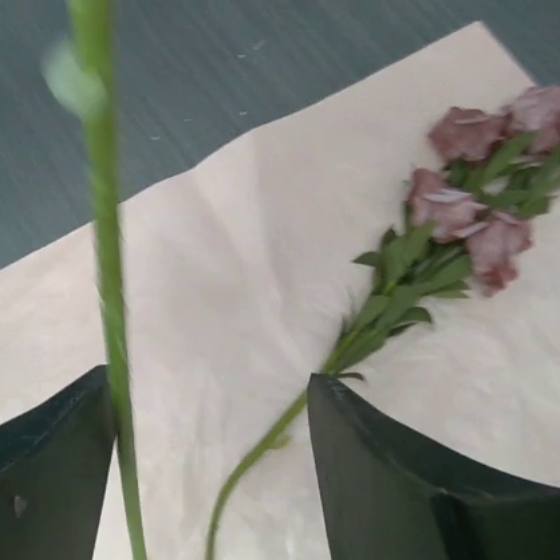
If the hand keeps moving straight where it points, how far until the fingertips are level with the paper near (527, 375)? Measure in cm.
Looks like 10.8 cm.
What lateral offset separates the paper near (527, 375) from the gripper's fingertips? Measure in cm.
Maybe 20.1 cm right.
